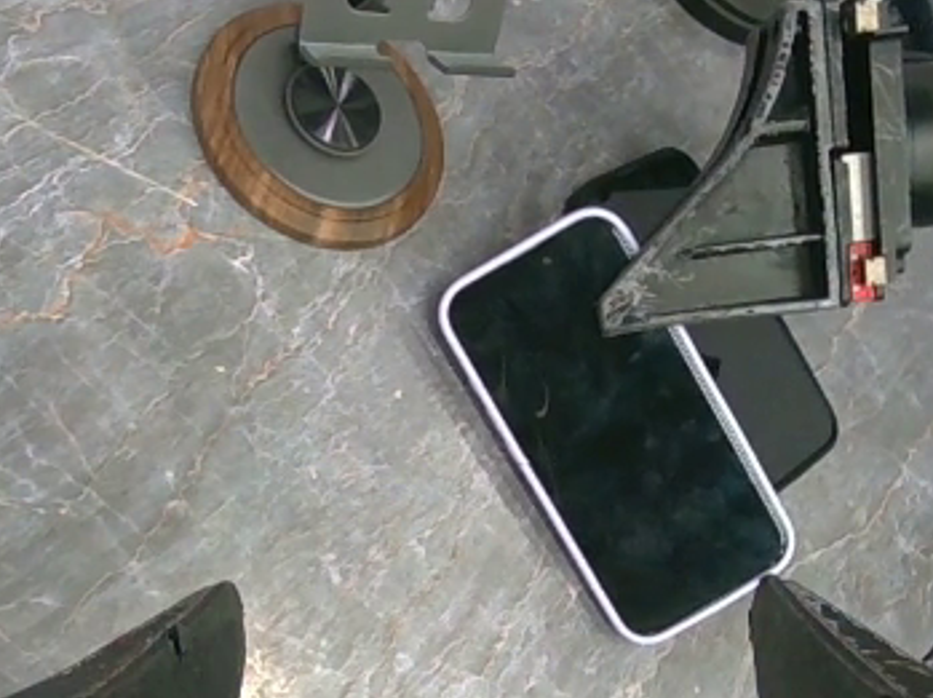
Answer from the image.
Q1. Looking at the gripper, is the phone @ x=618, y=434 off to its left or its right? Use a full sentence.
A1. Horizontally, the phone @ x=618, y=434 is offset from the gripper to the right.

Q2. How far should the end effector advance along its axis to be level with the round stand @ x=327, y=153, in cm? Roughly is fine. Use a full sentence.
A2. Along where the gripper points, the separation between its tips and the round stand @ x=327, y=153 is 24 cm.

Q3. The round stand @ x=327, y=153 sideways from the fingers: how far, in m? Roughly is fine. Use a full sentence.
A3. I need to move sideways to line up with the round stand @ x=327, y=153, and the move is 0.06 m to the left.

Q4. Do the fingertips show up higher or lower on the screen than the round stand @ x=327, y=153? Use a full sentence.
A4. In the photo, the fingertips appear lower than the round stand @ x=327, y=153.

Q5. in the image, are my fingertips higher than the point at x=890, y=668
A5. Yes.

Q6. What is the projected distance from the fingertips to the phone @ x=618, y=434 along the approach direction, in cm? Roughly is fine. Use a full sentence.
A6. The phone @ x=618, y=434 lies ahead of the gripper tips, along the gripper axis, by 18 cm.

